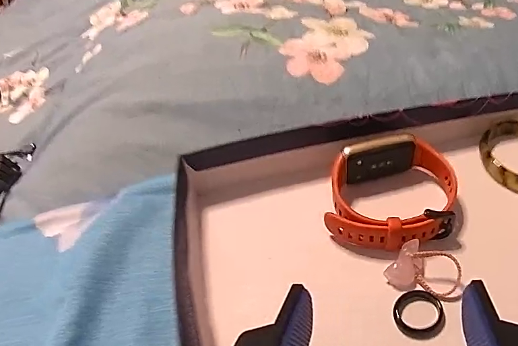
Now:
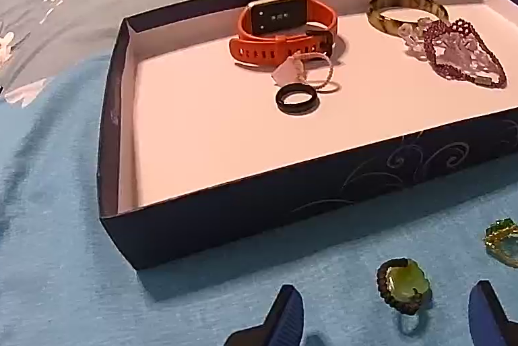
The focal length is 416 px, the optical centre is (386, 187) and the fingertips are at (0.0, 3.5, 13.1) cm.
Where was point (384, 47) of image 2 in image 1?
[505, 209]
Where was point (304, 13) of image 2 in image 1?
[411, 159]
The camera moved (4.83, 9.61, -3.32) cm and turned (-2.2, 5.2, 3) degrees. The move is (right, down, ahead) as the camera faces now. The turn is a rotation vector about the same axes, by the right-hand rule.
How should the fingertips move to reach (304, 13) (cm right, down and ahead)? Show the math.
In image 1: (411, 159)
Lens distortion: too large to triangulate
Depth by eye ≈ 26.8 cm
Right of the camera ≈ -5.7 cm
Down from the camera ≈ -12.1 cm
From the fingertips = (right, down, depth) - fingertips = (-5.7, -12.1, 26.8) - (0.0, 3.5, 13.1) = (-5.7, -15.6, 13.7) cm
Between the fingers? no
